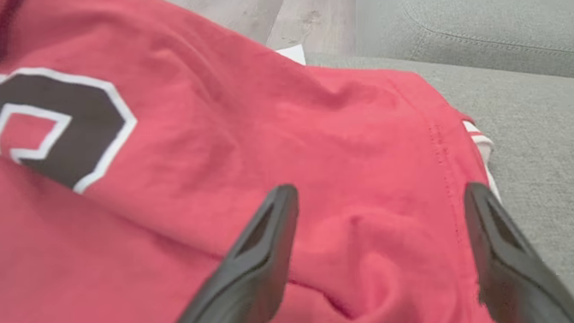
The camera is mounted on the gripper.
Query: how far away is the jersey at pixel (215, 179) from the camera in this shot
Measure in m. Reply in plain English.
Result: The depth of the jersey at pixel (215, 179) is 0.134 metres.
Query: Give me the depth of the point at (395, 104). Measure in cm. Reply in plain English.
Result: Relative to the camera, the point at (395, 104) sits at a depth of 20.8 centimetres.
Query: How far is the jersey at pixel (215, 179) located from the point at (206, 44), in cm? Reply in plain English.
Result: The direct distance between the jersey at pixel (215, 179) and the point at (206, 44) works out to 6.6 centimetres.
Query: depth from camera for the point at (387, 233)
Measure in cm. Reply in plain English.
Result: The distance from the camera to the point at (387, 233) is 14.3 centimetres.
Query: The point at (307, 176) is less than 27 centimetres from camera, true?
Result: yes
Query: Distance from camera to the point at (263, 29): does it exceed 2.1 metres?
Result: no
